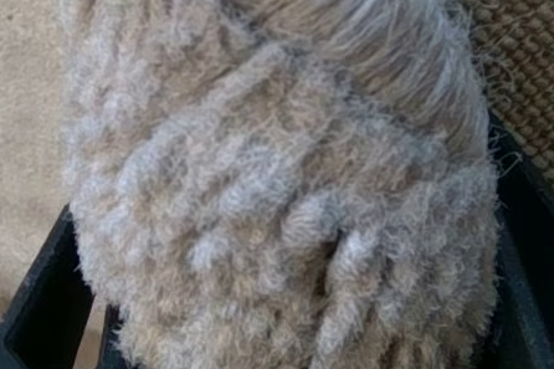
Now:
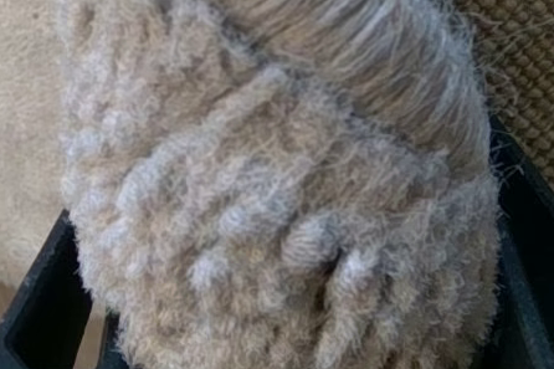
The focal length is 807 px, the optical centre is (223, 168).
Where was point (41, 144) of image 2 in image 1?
[19, 149]
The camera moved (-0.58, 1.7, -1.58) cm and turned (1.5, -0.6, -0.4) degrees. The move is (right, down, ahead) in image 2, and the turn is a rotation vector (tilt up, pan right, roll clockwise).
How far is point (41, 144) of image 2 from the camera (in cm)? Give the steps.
In image 1: (19, 149)
Lens distortion: small
Corrected for the turn = (19, 149) rotated by (-1.5, 0.6, 0.4) degrees = (28, 169)
Shift in y = 169 - 144 = 25 px
Pixels from centre = 169 - 168 = 1 px
Depth = (focal length * move down - pixels from centre * move ahead) / shift = (807 * 1.7 - 1 * (-1.58)) / 25 = (1371.9 - (-1.58)) / 25 = 1373.48 / 25 = 54.9 cm
